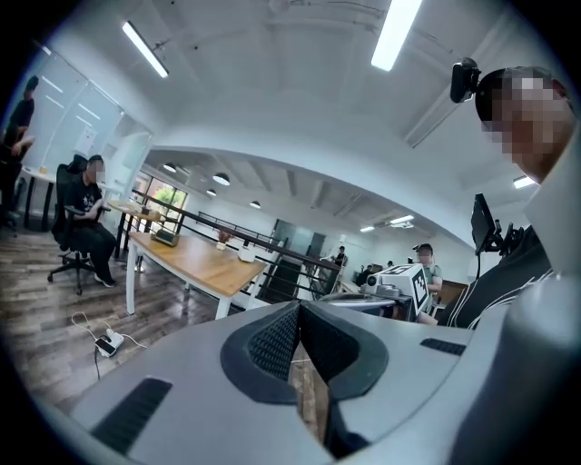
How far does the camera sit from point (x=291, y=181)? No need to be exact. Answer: 6.89 m
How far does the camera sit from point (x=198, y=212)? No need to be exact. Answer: 8.87 m
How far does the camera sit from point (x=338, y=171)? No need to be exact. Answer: 2.02 m
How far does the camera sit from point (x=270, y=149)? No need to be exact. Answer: 2.12 m
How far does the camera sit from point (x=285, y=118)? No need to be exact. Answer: 2.20 m
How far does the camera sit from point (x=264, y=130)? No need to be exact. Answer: 2.18 m
